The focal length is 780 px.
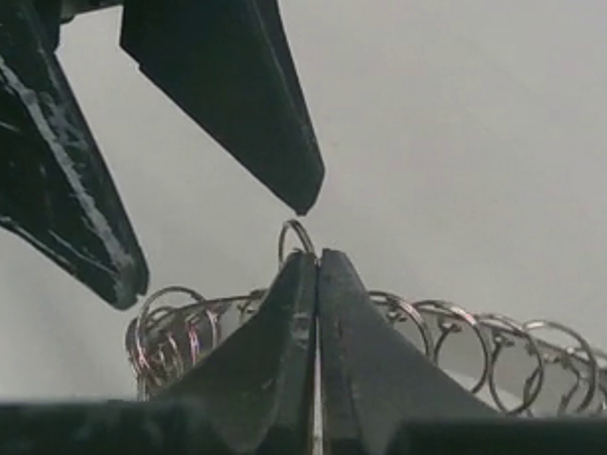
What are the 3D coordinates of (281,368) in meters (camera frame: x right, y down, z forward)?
(-0.002, 0.016, 0.092)

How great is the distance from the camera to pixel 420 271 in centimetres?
43.2

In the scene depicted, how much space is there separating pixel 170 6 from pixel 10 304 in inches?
10.55

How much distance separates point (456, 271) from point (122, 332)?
0.183 meters

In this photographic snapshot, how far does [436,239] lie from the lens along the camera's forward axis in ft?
1.457

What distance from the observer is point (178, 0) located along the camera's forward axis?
0.598 ft

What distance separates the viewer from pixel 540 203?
46.3cm

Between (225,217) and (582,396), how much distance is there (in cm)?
21.3

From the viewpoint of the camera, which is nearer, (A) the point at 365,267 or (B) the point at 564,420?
(B) the point at 564,420

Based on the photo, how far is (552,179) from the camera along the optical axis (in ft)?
1.554

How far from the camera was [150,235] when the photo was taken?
435mm

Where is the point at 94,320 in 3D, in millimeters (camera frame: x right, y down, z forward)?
(-107, 48, 404)

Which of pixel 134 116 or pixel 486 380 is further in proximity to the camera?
pixel 134 116

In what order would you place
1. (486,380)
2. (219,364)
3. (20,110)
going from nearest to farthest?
(219,364), (20,110), (486,380)

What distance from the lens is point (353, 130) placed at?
1.598 feet

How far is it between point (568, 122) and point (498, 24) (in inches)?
3.90

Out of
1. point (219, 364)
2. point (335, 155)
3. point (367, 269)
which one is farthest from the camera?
point (335, 155)

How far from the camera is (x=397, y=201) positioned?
0.458 m

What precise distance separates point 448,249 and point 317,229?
7.5cm

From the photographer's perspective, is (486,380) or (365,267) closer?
(486,380)

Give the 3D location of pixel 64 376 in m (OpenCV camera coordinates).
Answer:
(-0.116, 0.072, 0.386)

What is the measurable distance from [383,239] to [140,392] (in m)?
0.156

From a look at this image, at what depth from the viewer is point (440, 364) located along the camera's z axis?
1.303 feet
